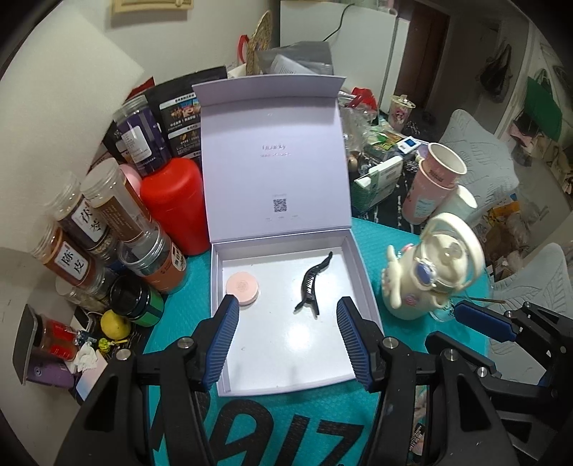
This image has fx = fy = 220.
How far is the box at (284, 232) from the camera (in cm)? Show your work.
Actual size: about 22.0 cm
Edges: (210, 239), (350, 227)
Size in the image = sqrt((350 - 210)^2 + (239 - 227)^2) = 141 px
Distance from the camera = focal length * actual size / size in the image = 220 * 22.0 / 141 = 34.3 cm
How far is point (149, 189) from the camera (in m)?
0.265
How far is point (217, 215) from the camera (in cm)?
31.8
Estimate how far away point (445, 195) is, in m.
0.335
